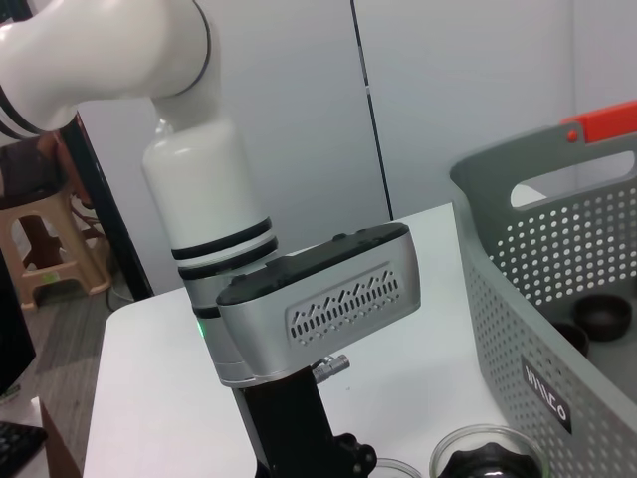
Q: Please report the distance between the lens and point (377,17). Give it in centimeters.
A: 79.8 cm.
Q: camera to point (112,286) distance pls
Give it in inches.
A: 98.6 in.
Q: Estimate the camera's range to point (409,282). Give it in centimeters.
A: 33.0 cm.
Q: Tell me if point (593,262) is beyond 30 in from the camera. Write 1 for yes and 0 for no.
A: 0
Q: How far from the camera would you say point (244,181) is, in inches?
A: 13.3 in.
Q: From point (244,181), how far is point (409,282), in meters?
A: 0.108 m.
